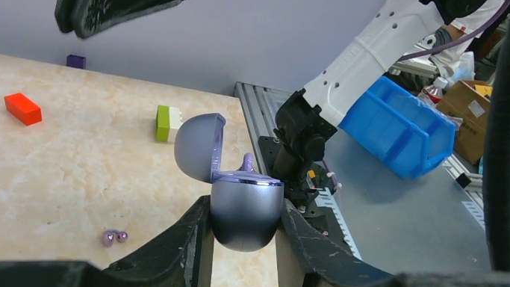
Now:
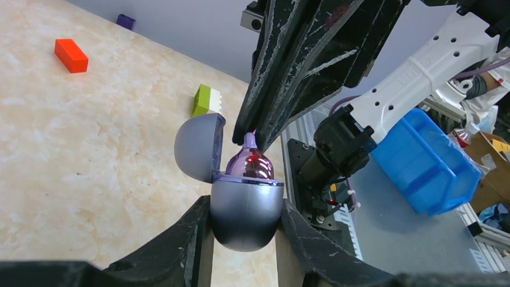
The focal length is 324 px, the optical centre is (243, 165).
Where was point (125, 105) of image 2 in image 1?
[86, 144]
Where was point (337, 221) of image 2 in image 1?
[320, 207]
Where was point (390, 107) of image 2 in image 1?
[337, 85]
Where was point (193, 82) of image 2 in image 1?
[152, 104]
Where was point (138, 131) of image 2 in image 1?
[103, 167]
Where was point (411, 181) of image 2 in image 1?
[388, 149]
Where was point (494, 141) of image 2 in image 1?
[477, 87]
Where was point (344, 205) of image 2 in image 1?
[325, 189]
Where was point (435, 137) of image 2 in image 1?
[404, 101]
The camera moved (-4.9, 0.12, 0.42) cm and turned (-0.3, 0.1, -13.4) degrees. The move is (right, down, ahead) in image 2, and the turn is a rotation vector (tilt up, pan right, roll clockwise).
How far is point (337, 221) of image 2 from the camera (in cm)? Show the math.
Match in image 1: (320, 207)
Lens distortion: small
With the camera's turn undone = (320, 207) rotated by (0.3, -0.1, 13.4) degrees = (308, 222)
Disparity in x = 308 - 337 = -29 px
Pixels from centre = 308 - 243 = 65 px
Depth = (focal length · move right - pixels from centre · move ahead) / disparity = (324 · (-4.9) - 65 · 0.42) / (-29) = (-1587.6 - 27.3) / (-29) = -1614.9 / (-29) = 55.7 cm
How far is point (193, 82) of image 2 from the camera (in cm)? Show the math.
Match in image 1: (152, 104)
Lens distortion: small
With the camera's turn undone = (152, 104) rotated by (0.3, -0.1, 13.4) degrees = (168, 83)
Disparity in x = 168 - 193 = -25 px
Pixels from centre = 168 - 243 = -75 px
Depth = (focal length · move right - pixels from centre · move ahead) / disparity = (324 · (-4.9) - (-75) · 0.42) / (-25) = (-1587.6 - (-31.5)) / (-25) = -1556.1 / (-25) = 62.2 cm
